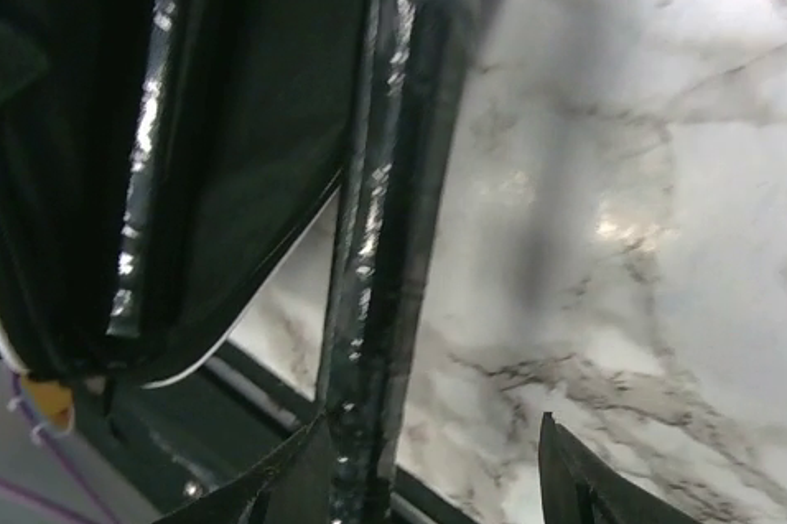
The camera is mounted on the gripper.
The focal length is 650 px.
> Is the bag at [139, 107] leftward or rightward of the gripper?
left
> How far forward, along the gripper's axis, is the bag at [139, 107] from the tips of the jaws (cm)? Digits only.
9.8
